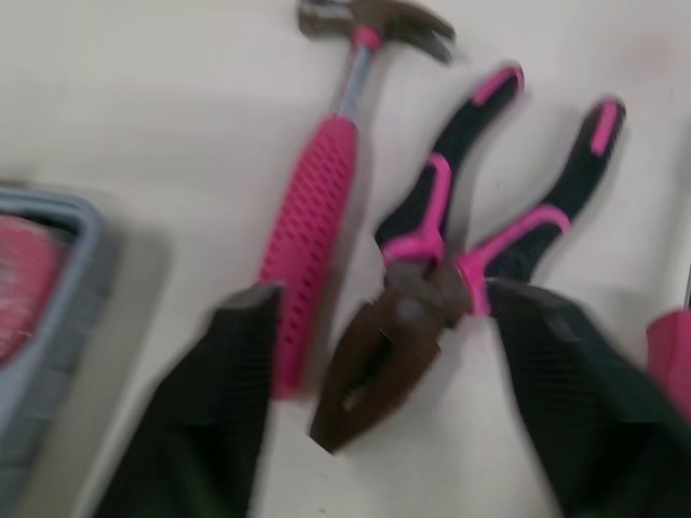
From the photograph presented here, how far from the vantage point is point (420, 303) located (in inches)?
4.56

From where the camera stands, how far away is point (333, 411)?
110 millimetres

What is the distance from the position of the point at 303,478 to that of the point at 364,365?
0.035 metres

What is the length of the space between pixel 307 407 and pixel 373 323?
0.031 metres

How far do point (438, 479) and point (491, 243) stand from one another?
2.64 inches

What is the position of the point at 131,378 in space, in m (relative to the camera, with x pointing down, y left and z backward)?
(0.037, 0.065, -0.127)

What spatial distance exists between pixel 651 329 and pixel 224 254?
13.1 cm

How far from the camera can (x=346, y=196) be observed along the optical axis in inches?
5.84

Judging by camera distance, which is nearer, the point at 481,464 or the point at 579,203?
the point at 481,464

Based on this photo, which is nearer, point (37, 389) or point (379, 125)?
point (37, 389)

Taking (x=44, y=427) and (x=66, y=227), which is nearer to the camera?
(x=44, y=427)

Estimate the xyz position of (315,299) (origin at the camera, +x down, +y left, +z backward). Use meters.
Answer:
(0.013, 0.010, -0.131)

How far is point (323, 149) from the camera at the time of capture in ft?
0.496

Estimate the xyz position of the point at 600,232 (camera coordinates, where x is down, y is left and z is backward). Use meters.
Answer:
(-0.008, -0.084, -0.139)

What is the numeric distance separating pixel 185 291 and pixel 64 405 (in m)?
0.046

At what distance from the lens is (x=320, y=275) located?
134mm

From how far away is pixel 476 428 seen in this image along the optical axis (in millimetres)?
115

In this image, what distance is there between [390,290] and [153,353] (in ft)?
0.248

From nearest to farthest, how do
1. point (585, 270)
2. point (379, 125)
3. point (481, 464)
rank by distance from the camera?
1. point (481, 464)
2. point (585, 270)
3. point (379, 125)

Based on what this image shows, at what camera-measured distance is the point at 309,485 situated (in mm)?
112

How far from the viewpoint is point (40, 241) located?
130 mm

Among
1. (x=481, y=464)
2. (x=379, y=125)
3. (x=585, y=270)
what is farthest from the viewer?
(x=379, y=125)

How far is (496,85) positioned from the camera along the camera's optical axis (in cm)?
15.7
